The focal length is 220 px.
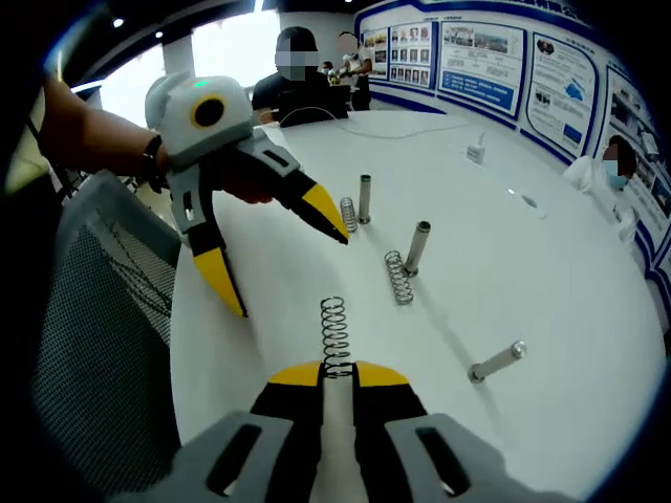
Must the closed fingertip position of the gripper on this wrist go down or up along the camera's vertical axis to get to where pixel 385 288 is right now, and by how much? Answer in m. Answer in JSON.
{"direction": "up", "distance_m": 0.035}

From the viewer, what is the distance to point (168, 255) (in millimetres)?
236

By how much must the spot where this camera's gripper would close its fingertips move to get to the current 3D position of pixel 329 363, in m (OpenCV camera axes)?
(-0.011, 0.016, 0.025)

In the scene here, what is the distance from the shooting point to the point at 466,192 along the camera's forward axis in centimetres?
31.1

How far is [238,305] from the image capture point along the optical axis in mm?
126

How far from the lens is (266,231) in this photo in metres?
0.251

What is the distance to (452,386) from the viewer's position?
132mm

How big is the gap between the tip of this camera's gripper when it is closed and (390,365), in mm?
45

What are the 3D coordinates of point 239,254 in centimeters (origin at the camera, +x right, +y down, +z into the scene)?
(-11.0, -0.5, 22.7)

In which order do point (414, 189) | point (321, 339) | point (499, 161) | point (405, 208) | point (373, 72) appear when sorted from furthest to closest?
1. point (373, 72)
2. point (499, 161)
3. point (414, 189)
4. point (405, 208)
5. point (321, 339)

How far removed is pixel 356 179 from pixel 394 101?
368.9 cm

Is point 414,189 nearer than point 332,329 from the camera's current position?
No

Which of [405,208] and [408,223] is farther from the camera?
[405,208]

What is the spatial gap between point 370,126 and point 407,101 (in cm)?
306.8

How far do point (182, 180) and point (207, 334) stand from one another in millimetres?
132

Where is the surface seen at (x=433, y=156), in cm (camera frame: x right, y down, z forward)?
(20.2, -21.9, 40.8)

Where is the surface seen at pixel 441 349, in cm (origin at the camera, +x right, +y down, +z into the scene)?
(8.2, 7.3, 15.3)

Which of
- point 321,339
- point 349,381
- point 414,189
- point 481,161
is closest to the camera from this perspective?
point 349,381

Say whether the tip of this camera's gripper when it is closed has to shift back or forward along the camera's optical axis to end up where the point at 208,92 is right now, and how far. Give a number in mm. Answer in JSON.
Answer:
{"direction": "back", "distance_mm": 28}

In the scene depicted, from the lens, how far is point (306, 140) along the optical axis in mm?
472

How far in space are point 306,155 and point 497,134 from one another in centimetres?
93.7

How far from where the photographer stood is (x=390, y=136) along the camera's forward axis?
0.488 meters

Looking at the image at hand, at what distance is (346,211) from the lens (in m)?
0.263

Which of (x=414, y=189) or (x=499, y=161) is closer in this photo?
(x=414, y=189)

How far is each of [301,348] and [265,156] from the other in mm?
156

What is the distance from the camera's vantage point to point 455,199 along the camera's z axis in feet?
0.966

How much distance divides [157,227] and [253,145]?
0.606ft
